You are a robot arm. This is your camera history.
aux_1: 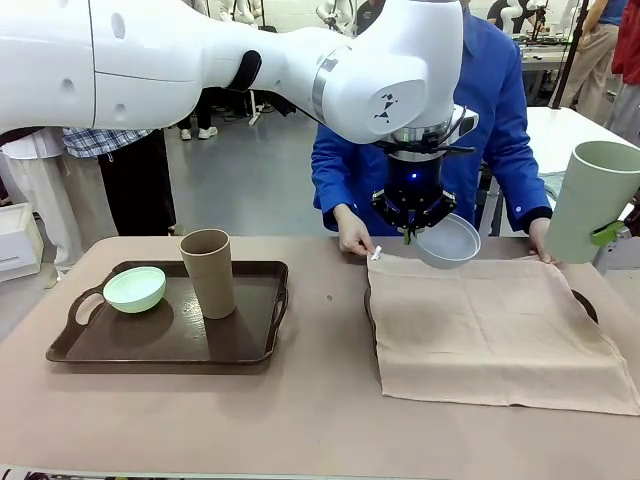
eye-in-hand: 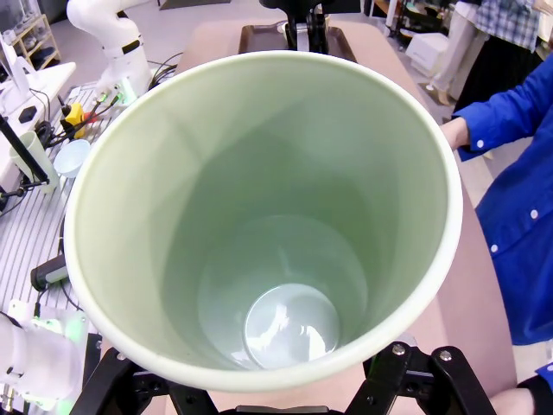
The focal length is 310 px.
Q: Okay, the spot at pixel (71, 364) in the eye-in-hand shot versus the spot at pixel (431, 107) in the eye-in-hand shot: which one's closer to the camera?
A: The spot at pixel (71, 364) in the eye-in-hand shot
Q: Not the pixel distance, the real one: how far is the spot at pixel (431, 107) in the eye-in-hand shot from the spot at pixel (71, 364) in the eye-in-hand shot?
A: 96.4 in
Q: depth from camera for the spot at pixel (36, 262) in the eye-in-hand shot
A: 22.1 in
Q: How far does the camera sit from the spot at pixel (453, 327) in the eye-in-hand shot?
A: 14.8 in
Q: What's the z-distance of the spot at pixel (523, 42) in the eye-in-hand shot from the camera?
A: 40.8 in
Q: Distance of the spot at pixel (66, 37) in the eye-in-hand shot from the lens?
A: 113.0 in
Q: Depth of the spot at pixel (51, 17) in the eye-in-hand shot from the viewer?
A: 125.6 in
